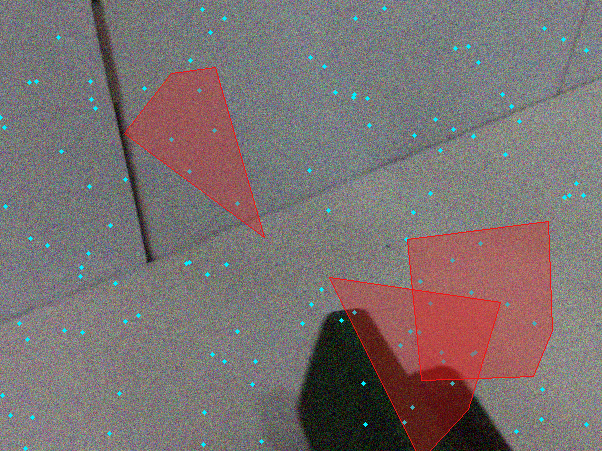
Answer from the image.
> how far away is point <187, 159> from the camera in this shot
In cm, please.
36.0 centimetres.
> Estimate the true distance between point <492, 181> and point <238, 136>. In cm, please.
22.1 centimetres.
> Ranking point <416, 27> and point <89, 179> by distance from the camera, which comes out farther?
Point <416, 27>.
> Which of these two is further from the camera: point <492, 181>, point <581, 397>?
Point <492, 181>.
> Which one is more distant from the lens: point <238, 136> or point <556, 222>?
Point <556, 222>.
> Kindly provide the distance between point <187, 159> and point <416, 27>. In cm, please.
18.6 centimetres.
